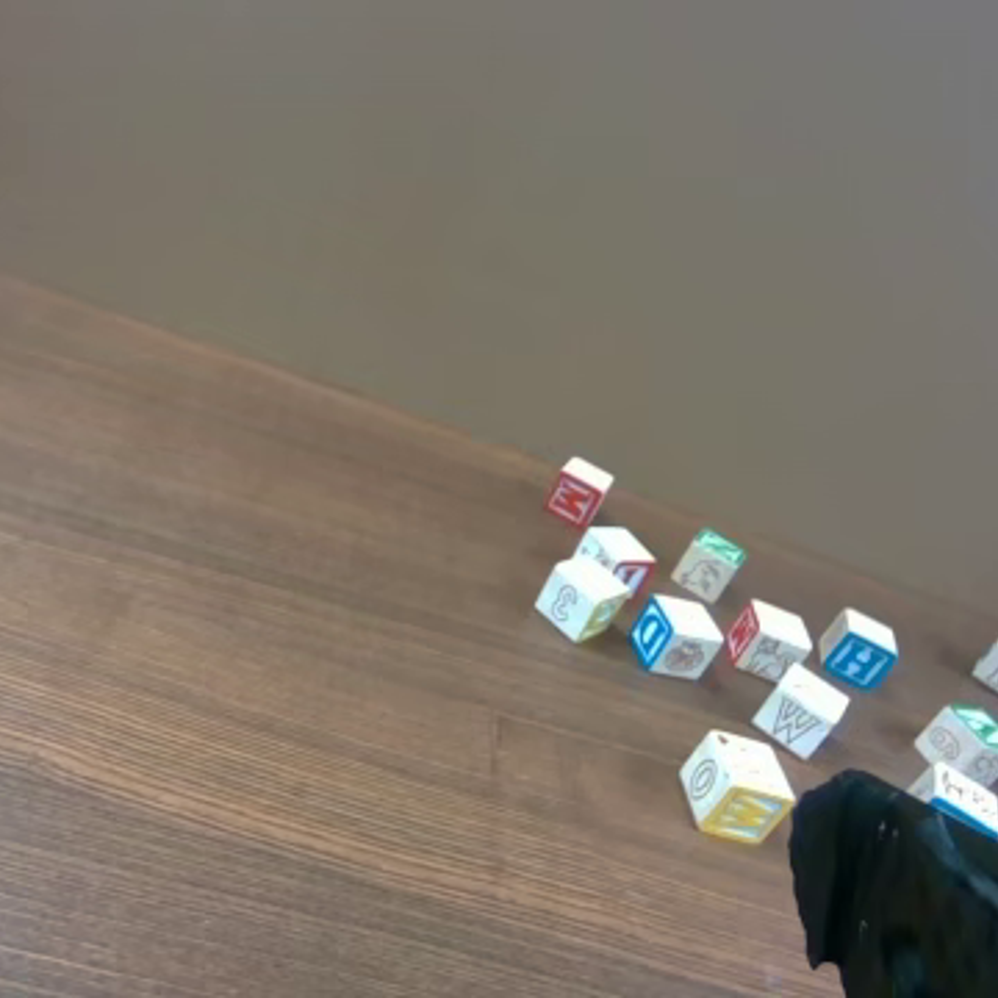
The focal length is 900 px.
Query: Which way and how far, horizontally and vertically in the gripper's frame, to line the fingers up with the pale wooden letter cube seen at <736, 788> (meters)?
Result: right: 0.141 m, then down: 0.189 m
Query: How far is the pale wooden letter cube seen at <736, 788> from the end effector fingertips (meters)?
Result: approx. 0.310 m
